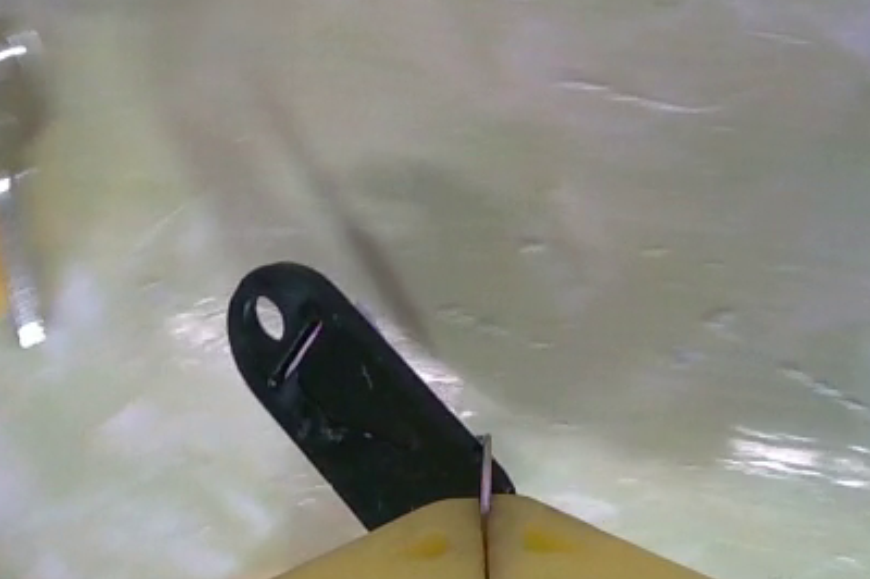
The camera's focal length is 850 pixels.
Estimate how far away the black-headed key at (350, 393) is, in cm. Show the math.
Physical size ≈ 1.8 cm
Endpoints: (297, 443), (396, 352)
Size in the image = √((396 − 297)² + (443 − 352)²) = 134 px
Distance from the camera = focal length × physical size / size in the image = 850 × 1.8 / 134 = 11.4 cm
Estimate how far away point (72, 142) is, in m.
0.134
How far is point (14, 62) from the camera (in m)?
0.134
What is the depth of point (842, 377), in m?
0.114
